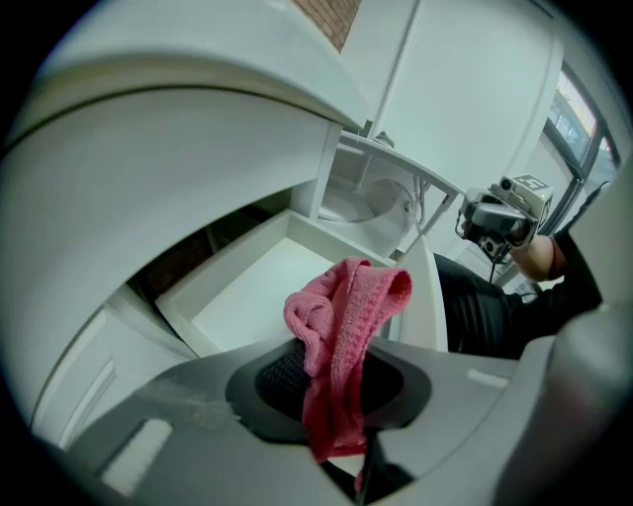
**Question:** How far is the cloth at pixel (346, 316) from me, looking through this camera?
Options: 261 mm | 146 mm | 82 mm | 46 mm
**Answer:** 82 mm

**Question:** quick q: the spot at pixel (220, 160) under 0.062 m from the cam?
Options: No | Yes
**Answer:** No

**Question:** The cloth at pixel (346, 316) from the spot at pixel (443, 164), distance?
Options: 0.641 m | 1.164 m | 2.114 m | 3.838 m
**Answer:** 1.164 m

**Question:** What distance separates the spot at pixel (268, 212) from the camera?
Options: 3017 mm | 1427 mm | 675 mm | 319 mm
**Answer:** 319 mm

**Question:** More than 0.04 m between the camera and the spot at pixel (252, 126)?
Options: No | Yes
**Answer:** Yes

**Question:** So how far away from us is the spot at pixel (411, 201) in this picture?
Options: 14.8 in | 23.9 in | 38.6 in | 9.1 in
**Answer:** 23.9 in

